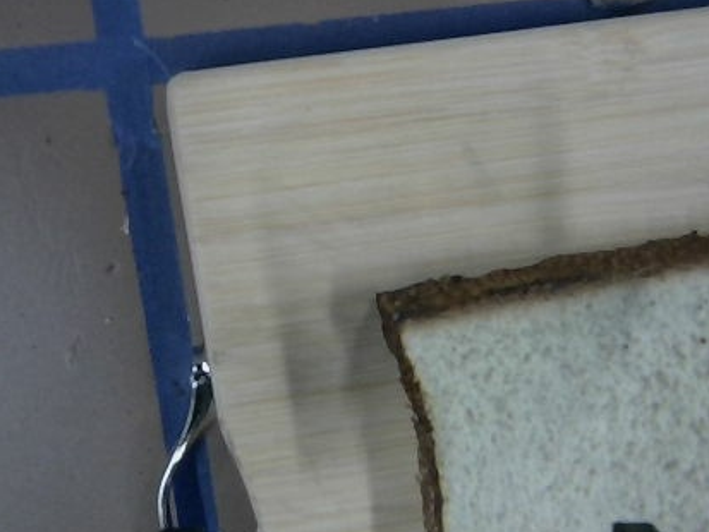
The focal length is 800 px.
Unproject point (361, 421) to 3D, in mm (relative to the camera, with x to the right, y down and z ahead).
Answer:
(2, 36, 185)

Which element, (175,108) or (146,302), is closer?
(175,108)

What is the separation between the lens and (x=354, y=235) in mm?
174

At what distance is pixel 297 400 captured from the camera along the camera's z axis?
18.2 centimetres

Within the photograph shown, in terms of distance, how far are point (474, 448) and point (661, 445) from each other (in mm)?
44

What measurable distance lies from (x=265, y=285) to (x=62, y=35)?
0.069m

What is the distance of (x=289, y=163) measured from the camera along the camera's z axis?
0.554 feet

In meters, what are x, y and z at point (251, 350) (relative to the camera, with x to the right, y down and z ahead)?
(-0.023, 0.019, 0.178)

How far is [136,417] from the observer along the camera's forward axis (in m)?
0.193

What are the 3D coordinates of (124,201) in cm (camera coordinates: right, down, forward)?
(-5.2, -1.5, 18.0)

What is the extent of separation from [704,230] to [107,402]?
147 millimetres

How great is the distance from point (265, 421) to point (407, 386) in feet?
0.114

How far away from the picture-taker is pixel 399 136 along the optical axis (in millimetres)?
171

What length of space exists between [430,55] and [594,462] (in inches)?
3.81

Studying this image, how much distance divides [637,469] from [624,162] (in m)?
0.069

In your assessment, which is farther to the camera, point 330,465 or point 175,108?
point 330,465

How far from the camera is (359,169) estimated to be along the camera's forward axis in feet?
0.562

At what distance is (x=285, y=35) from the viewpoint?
0.176 metres

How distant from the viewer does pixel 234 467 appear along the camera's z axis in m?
0.198

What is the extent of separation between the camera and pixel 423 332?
0.546 feet
